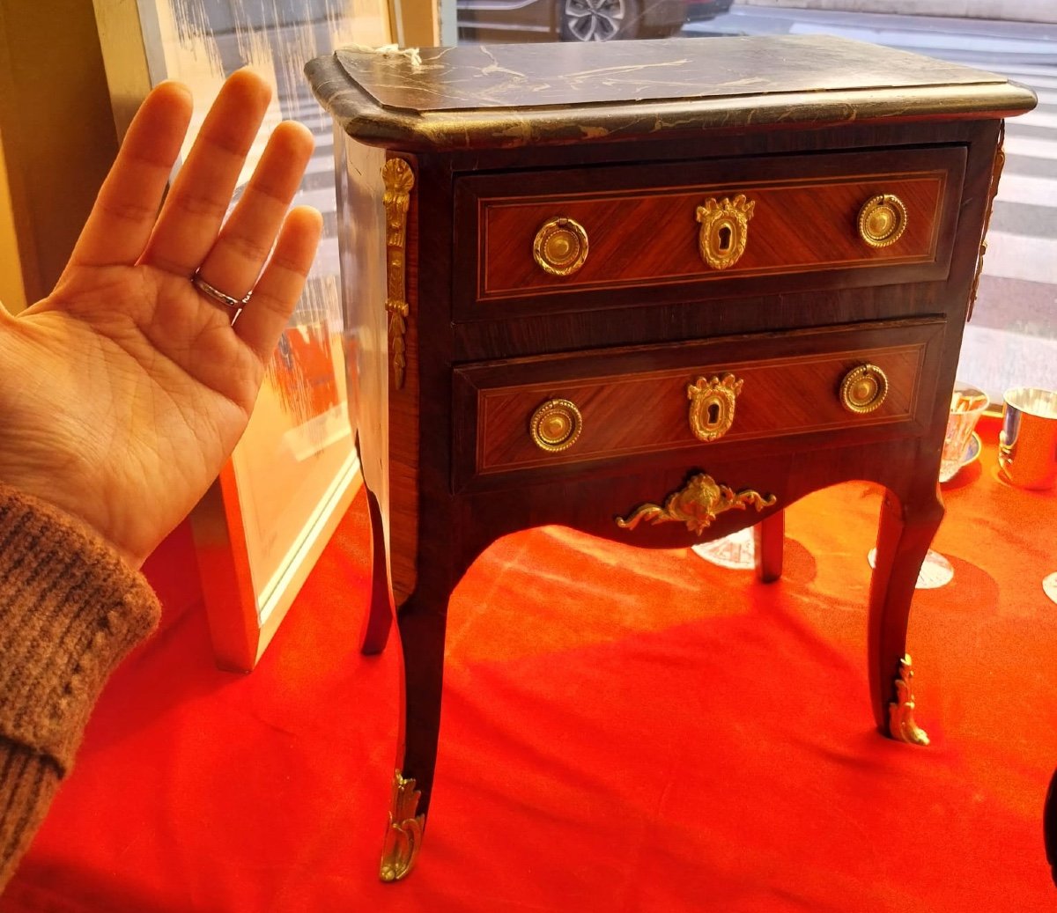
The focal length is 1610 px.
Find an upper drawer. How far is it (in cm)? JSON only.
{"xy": [704, 226], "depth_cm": 66.6}
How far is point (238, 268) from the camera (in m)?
0.651
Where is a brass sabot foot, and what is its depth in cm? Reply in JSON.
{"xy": [402, 830], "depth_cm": 74.5}
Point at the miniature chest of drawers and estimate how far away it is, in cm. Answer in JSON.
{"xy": [650, 309], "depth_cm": 67.9}
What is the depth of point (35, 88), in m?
0.735
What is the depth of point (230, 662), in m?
0.873
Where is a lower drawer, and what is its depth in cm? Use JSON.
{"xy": [693, 399], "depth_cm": 70.2}
